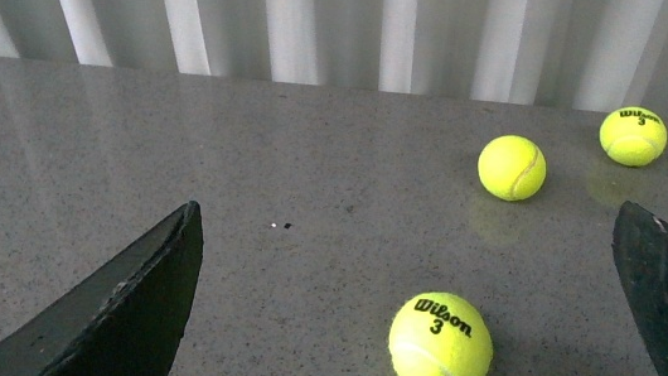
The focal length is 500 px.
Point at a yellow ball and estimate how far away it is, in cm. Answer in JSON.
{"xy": [439, 346], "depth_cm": 31.9}
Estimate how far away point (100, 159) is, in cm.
57.0
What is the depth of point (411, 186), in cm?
54.4
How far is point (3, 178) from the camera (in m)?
0.539
